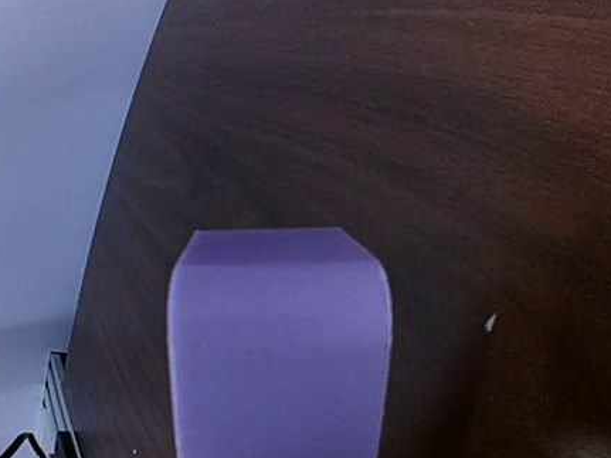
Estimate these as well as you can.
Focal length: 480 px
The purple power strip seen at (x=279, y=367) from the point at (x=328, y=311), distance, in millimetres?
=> Roughly 10 mm in a straight line.
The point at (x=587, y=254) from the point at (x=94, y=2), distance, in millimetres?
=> Roughly 421 mm in a straight line.
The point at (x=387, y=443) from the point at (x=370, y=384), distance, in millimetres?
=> Roughly 81 mm in a straight line.
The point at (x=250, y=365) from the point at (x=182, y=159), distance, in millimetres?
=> Roughly 236 mm in a straight line.
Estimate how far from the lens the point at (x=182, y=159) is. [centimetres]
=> The depth is 28.0 cm.
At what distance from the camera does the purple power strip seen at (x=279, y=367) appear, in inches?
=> The depth is 2.5 in.
